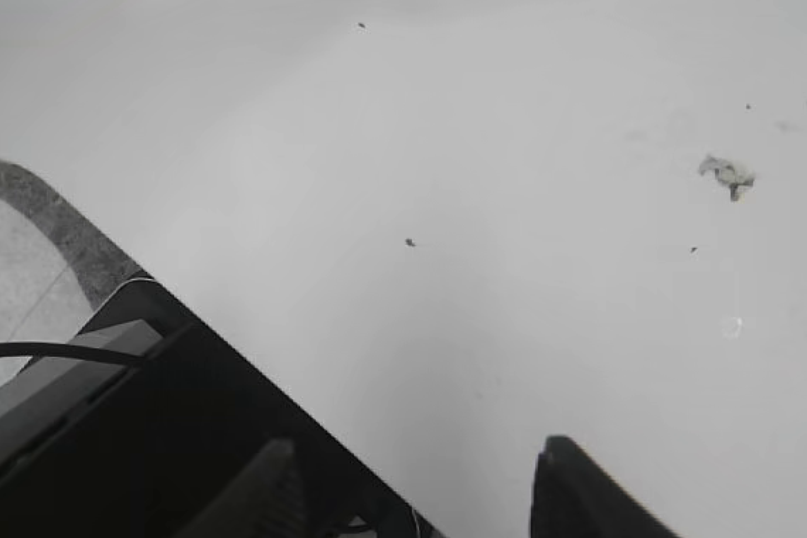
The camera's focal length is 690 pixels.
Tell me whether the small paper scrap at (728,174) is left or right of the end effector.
Right
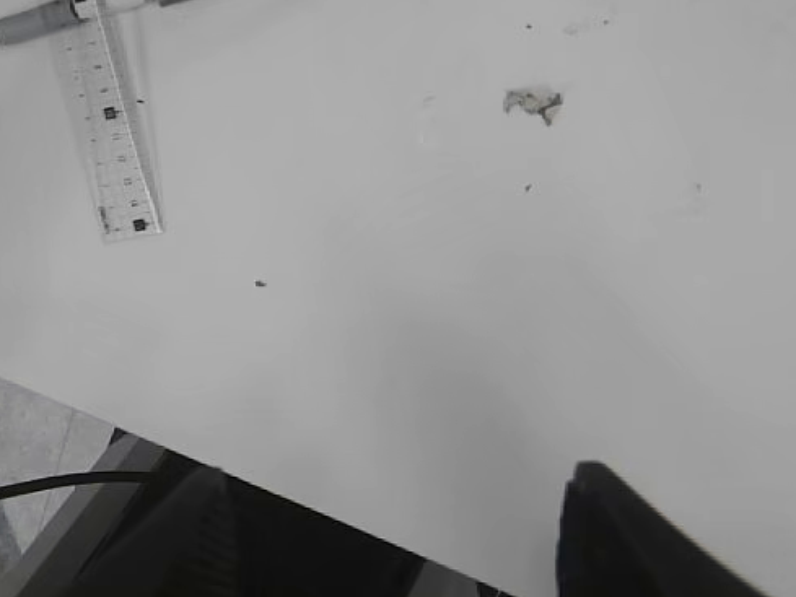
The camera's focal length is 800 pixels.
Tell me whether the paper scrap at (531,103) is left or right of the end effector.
Right
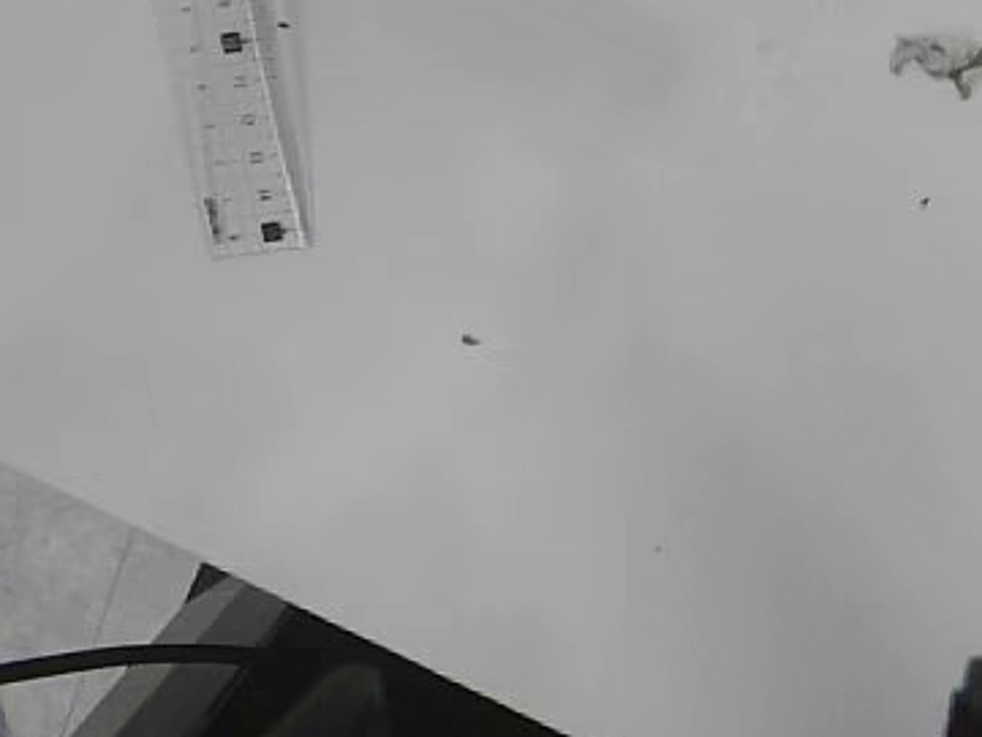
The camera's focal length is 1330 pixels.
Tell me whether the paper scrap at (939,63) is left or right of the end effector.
Right
